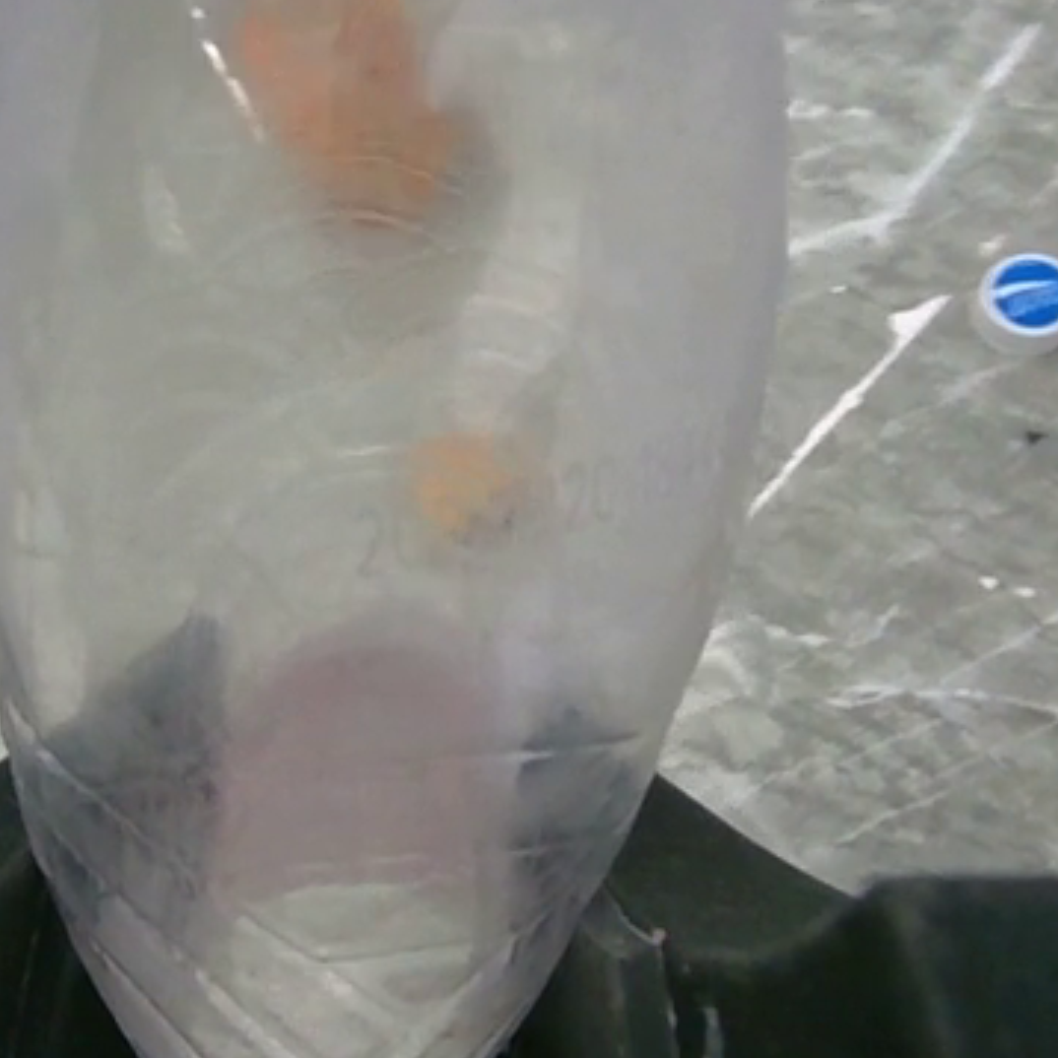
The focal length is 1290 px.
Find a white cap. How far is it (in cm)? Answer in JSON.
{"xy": [1032, 297], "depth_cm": 40.7}
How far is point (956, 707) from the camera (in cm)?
38.5
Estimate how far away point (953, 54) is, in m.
0.457
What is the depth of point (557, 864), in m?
0.082
